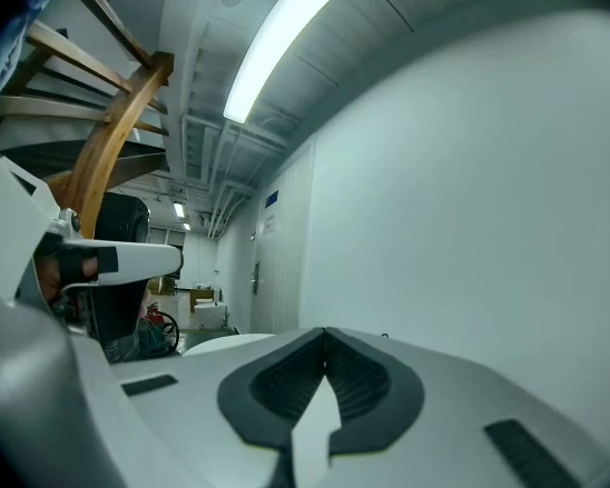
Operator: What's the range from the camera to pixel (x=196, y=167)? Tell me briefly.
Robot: Looking through the camera, pixel (x=196, y=167) is about 2159mm away.
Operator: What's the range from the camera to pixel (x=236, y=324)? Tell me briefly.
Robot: Looking through the camera, pixel (x=236, y=324) is about 2210mm away.
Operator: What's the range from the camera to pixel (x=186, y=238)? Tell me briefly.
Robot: Looking through the camera, pixel (x=186, y=238) is about 4083mm away.
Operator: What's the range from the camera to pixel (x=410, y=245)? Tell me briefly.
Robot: Looking through the camera, pixel (x=410, y=245) is about 483mm away.
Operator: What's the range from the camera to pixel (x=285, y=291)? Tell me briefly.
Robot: Looking through the camera, pixel (x=285, y=291) is about 1106mm away.
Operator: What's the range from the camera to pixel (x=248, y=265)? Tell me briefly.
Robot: Looking through the camera, pixel (x=248, y=265) is about 1926mm away.
